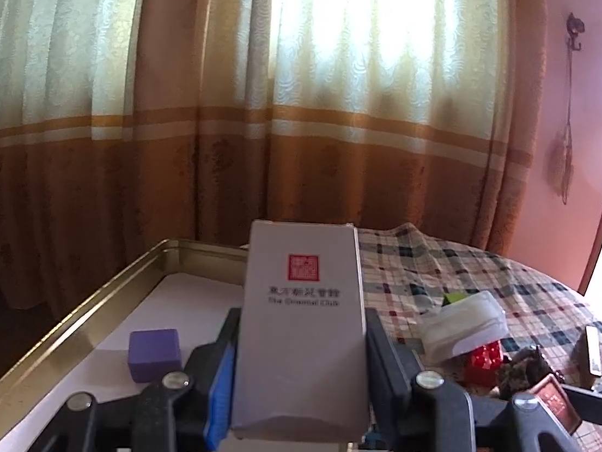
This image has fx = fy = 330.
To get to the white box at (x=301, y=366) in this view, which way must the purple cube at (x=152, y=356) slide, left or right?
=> right
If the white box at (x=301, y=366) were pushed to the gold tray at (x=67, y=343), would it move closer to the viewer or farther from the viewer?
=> farther
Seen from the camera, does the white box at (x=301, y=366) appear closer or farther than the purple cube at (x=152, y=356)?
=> closer
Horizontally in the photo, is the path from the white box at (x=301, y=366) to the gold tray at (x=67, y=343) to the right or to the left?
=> left
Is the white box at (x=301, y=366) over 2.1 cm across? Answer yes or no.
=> yes
